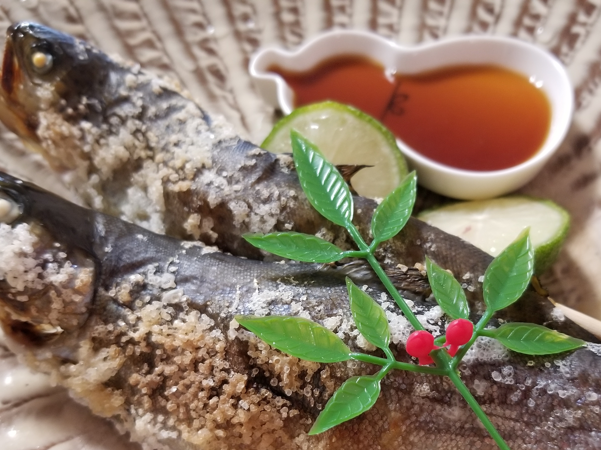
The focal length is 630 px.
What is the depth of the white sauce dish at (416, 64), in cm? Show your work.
Edge pixels: (256, 86), (574, 98)
Actual span ~ 11.0 cm
Span in pixels = sqrt((574 - 256)**2 + (98 - 86)**2) = 318 px
Distance = focal length * actual span / span in pixels = 630 * 11.0 / 318 = 21.8 cm
